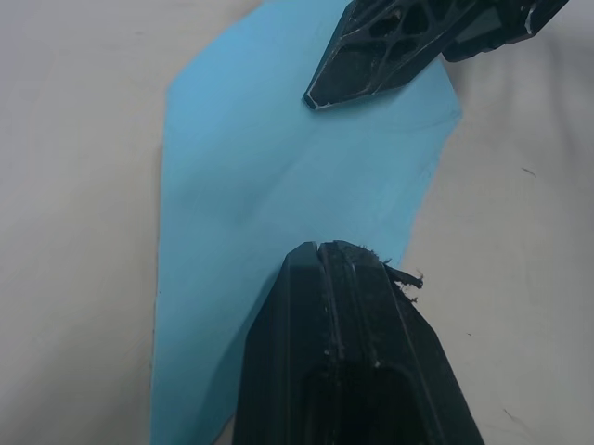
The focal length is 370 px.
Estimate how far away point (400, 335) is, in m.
0.06
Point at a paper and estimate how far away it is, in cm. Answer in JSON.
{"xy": [266, 175], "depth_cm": 10.3}
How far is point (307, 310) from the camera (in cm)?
6.3
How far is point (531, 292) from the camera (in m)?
0.11
